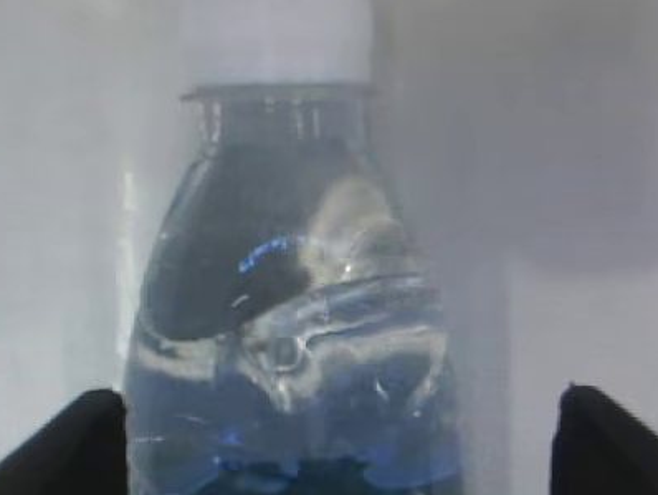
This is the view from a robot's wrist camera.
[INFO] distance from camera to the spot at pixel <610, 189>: 168 millimeters.
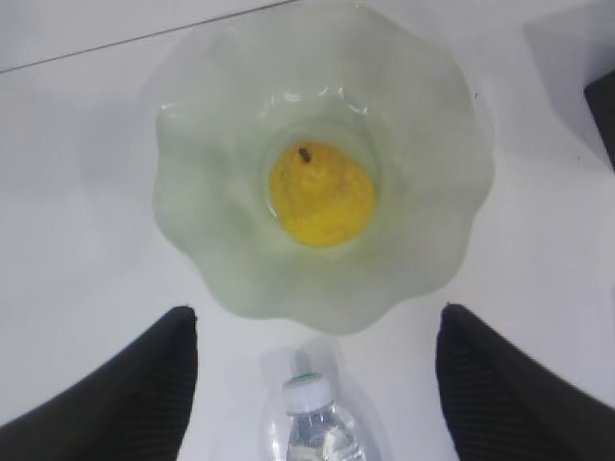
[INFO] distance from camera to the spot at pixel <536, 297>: 345 millimeters.
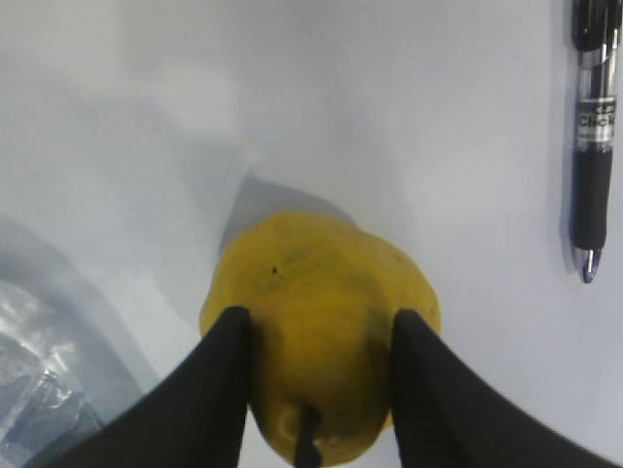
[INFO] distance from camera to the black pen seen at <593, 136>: 177 millimeters.
